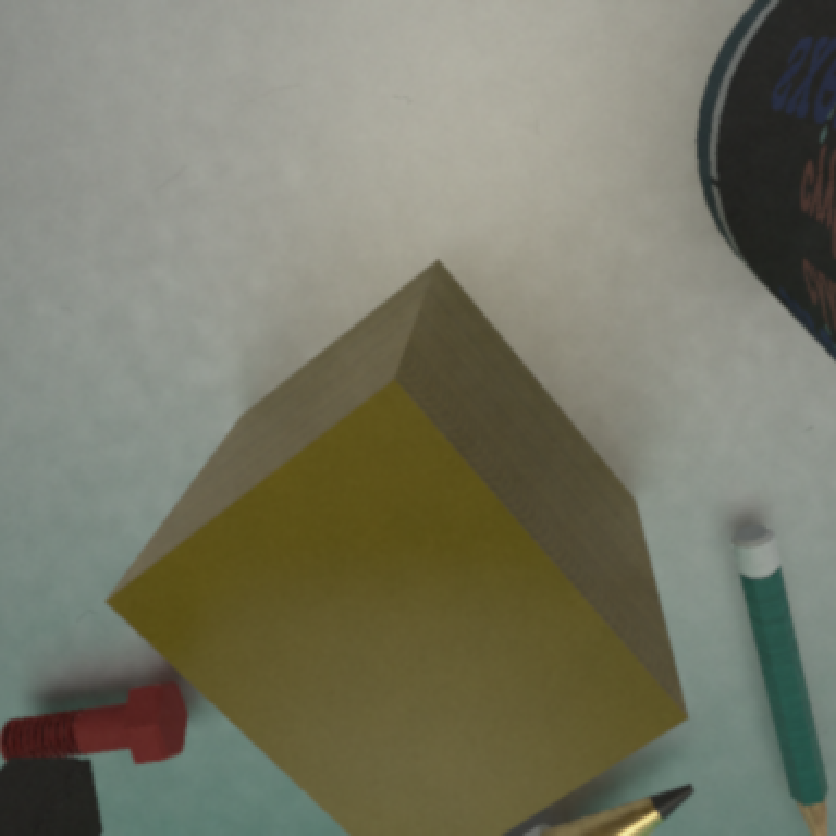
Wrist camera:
Compared with the jaws, the pencil at <782, 671> is off to the right.
Going by the hand-eye camera, the hand must shift toward the block up.
The TCP must translate sideways to align with the block, by 15 millimeters left.
From the hand's current position, the bolt is to the left.
Projected onto the approach axis, the distance from the fingertips to the pencil at <782, 671> comes to 83 millimeters.
From the end effector fingertips to the point at <207, 408> it is 111 millimeters.
Aligning the TCP with the point at <375, 212> requires a shift to the left.
Along the gripper's pointing direction, the bolt lies ahead of the fingertips by 79 millimeters.
